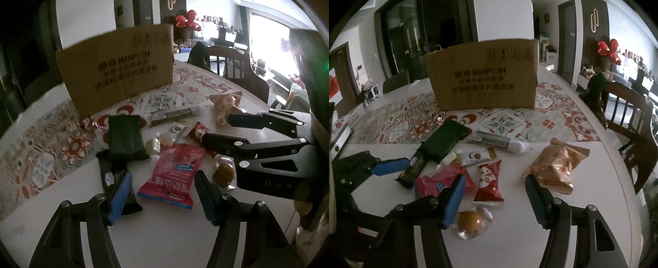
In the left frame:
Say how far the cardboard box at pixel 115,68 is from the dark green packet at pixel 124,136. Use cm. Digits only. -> 13.2
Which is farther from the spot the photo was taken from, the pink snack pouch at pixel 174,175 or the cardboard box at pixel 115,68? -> cardboard box
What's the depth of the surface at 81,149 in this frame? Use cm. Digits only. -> 17.4
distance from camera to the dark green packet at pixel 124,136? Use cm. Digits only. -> 16.4
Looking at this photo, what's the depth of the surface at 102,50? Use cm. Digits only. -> 15.3
